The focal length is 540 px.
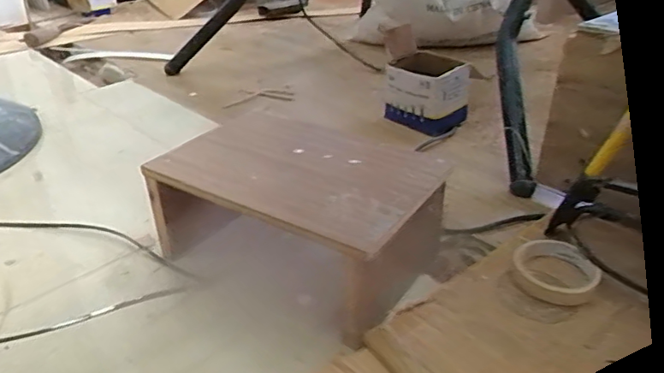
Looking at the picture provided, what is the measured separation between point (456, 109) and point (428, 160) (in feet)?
1.127

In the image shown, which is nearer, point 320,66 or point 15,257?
point 15,257

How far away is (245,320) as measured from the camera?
0.574m

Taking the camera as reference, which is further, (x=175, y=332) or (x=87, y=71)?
(x=87, y=71)

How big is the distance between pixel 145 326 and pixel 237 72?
77.1cm

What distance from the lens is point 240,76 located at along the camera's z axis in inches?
46.76

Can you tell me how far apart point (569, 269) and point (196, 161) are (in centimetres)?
42.7

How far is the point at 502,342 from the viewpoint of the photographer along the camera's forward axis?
1.673ft

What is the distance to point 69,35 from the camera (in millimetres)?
1492

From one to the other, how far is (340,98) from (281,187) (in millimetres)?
571

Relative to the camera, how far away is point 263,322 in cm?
57.0

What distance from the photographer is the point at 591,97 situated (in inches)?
24.04

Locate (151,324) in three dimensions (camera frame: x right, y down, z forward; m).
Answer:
(-0.186, 0.142, 0.560)

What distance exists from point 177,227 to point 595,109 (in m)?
0.513

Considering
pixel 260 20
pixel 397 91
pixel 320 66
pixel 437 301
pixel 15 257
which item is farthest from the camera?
pixel 260 20

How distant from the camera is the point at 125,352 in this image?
529 mm

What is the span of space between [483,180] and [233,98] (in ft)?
1.821

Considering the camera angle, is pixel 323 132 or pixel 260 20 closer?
pixel 323 132

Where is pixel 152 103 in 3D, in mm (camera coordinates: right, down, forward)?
(-352, -164, 1070)

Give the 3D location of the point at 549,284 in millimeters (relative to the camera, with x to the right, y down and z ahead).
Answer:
(225, 101, 562)

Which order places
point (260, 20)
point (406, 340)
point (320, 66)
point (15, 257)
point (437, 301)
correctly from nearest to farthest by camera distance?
point (406, 340)
point (437, 301)
point (15, 257)
point (320, 66)
point (260, 20)

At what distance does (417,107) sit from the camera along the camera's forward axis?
889 millimetres

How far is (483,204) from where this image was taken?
754mm
